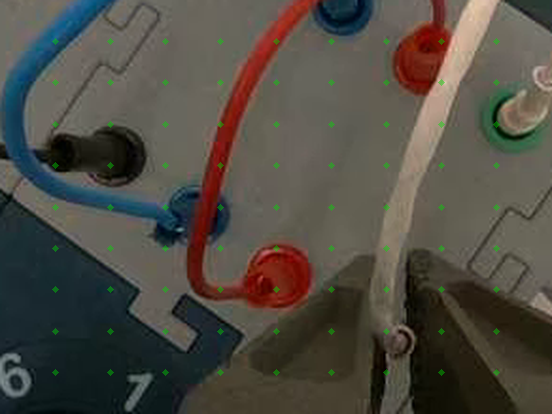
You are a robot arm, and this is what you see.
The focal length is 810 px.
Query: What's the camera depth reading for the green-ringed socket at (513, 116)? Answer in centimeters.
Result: 16.5 centimetres.
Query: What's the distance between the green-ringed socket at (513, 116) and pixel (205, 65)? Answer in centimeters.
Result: 6.9 centimetres.
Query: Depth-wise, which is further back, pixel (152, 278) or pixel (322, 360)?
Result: Pixel (152, 278).
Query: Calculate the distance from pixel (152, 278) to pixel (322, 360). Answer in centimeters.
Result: 9.7 centimetres.
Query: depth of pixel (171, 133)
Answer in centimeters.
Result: 18.3 centimetres.
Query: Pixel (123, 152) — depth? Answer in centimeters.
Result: 17.9 centimetres.
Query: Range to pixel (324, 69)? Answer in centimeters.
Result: 17.8 centimetres.
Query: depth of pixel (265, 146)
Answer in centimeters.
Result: 18.1 centimetres.
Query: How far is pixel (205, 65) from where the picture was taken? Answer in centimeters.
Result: 18.2 centimetres.
